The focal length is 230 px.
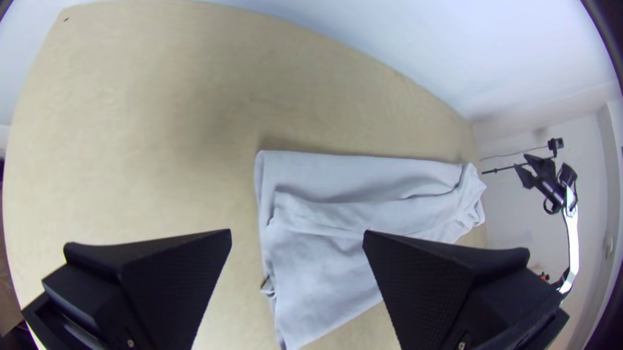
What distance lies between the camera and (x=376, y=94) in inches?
12.96

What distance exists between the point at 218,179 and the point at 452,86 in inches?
26.74

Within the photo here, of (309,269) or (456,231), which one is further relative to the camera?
(456,231)

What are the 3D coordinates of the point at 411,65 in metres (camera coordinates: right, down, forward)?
(0.263, -0.257, 0.422)

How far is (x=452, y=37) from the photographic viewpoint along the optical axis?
300mm

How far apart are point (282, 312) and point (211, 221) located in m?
0.113

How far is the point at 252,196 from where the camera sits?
197mm

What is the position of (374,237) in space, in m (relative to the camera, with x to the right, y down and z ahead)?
(0.035, 0.027, 0.094)

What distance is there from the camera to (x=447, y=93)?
1.812 feet

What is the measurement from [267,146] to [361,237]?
0.506 feet

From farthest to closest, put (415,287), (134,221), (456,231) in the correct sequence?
1. (456,231)
2. (134,221)
3. (415,287)

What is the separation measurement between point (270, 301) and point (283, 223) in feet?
0.257

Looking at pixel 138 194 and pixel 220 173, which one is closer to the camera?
pixel 138 194

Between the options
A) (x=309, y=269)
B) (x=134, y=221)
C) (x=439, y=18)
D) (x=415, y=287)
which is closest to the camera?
(x=415, y=287)

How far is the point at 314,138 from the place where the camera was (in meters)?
0.245

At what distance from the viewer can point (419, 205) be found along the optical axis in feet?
1.123

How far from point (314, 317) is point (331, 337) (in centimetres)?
4.6

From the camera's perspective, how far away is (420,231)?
338mm

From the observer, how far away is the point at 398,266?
7.3 centimetres

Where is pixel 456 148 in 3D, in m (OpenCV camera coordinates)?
(0.464, -0.085, 0.531)

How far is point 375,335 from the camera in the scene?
25.5cm

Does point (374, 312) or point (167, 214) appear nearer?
point (167, 214)

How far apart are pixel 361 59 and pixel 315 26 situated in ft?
0.305
